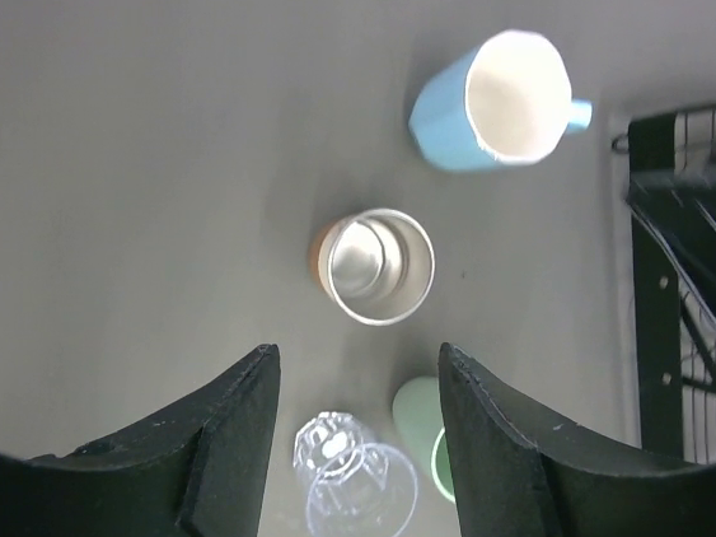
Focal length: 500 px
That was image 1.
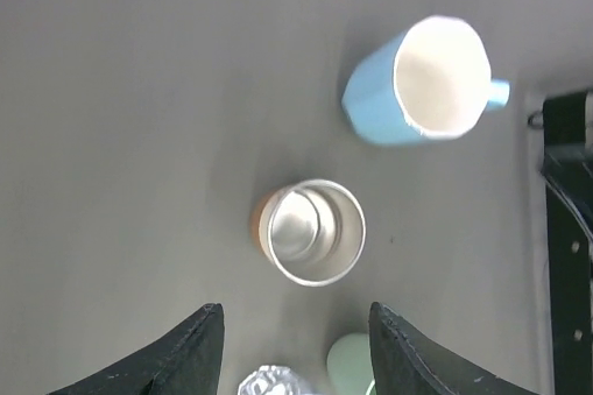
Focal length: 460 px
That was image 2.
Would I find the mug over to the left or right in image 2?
Right

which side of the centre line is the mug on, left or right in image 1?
Right

